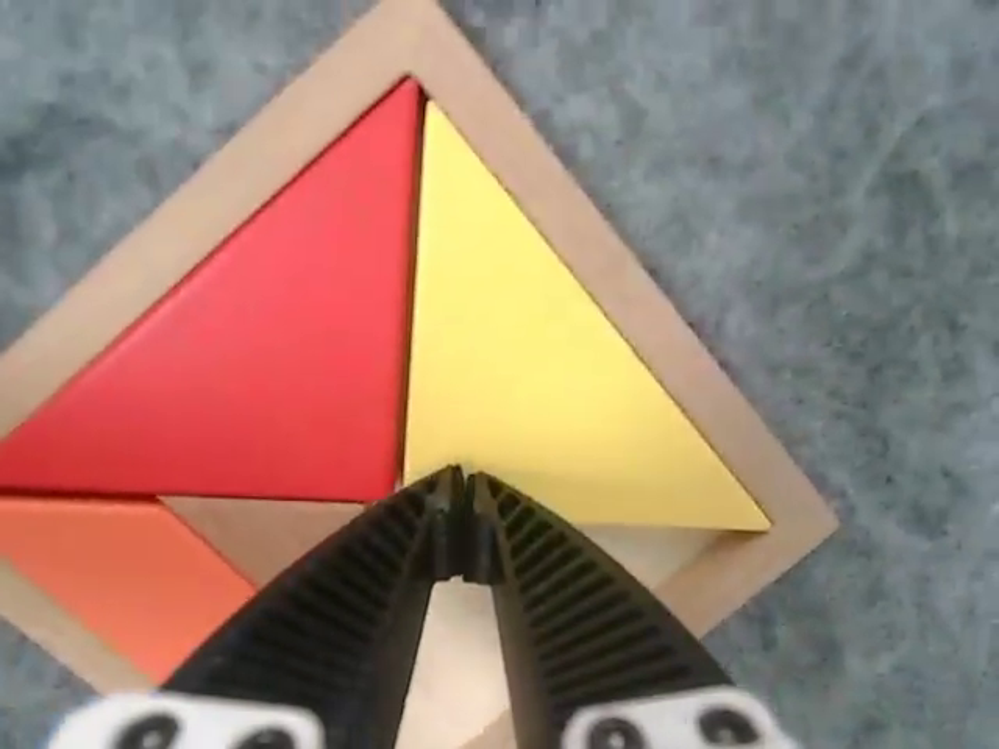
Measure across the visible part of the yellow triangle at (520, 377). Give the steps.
True size: about 4.8 cm
Edges: (403, 472), (603, 312)
Size in pixels = sqrt((603 - 403)^2 + (472 - 312)^2) = 256 px
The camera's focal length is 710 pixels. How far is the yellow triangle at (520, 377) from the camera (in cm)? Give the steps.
Depth = focal length * true size / size in pixels = 710 * 4.8 / 256 = 13.3 cm
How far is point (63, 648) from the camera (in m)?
0.13
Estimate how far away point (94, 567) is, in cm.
12.9
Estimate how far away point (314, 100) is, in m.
0.12
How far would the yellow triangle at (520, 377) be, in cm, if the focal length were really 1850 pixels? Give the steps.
Depth = focal length * true size / size in pixels = 1850 * 4.8 / 256 = 34.7 cm
